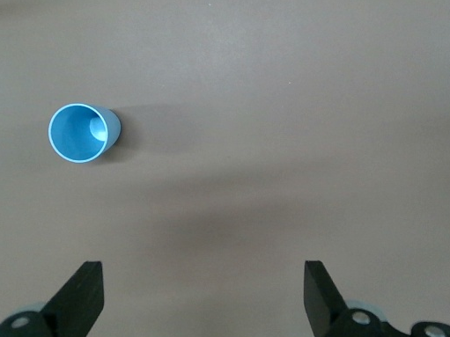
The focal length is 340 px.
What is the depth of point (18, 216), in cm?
57.9
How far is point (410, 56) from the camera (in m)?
0.55
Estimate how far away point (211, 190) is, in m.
0.58
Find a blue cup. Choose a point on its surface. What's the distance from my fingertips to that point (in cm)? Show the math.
Where the fingertips would meet: at (205, 268), depth ≈ 16.4 cm
Blue cup: at (84, 130), depth ≈ 54.2 cm
Forward = object depth − fingertip depth = 54.2 − 16.4 = 37.8 cm
Right of the fingertips ≈ -21.7 cm
Down from the fingertips ≈ -7.6 cm
Total distance = √(forward² + right² + down²) = √(37.8² + (-21.7)² + (-7.6)²) = 44.2 cm
